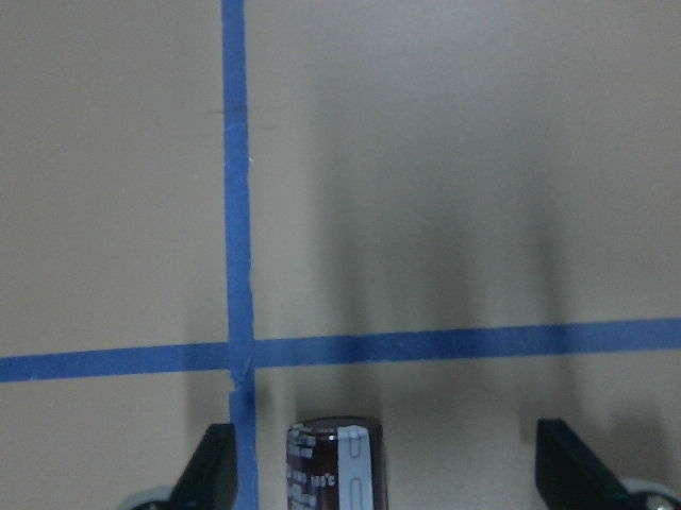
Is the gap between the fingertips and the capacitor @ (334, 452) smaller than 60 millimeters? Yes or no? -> yes
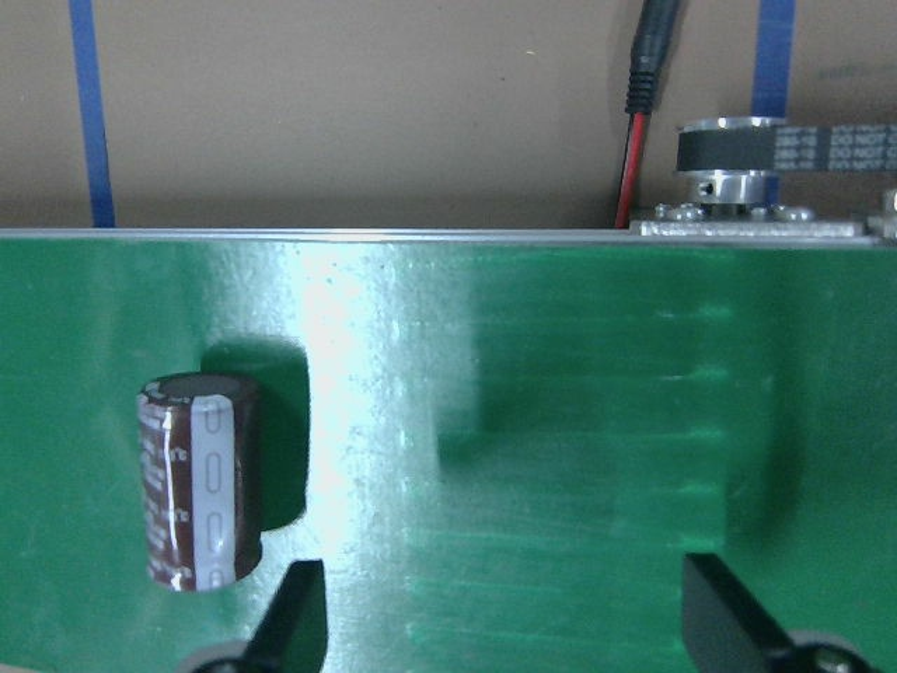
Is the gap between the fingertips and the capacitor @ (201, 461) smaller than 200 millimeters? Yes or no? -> yes
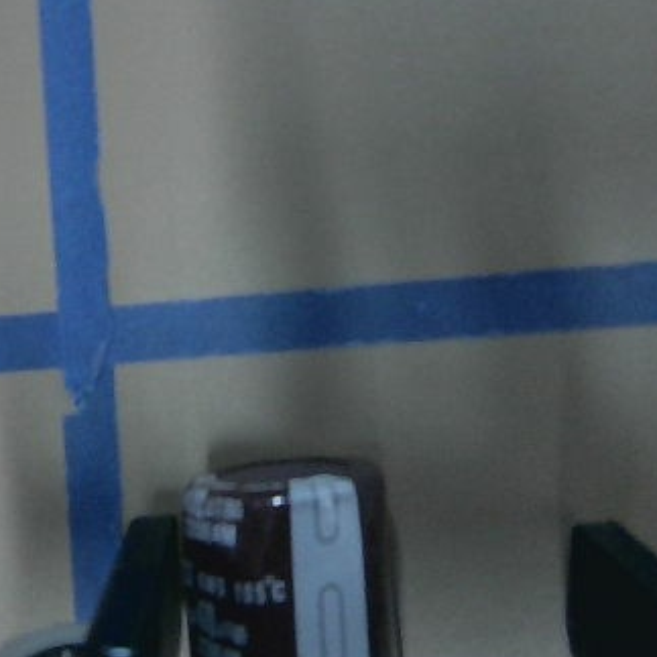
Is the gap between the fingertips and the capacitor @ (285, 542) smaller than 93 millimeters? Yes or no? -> yes
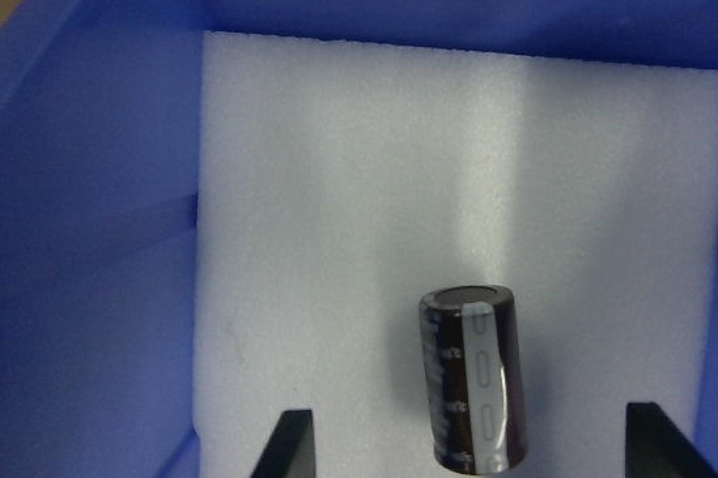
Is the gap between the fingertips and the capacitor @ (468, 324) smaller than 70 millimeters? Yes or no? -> yes
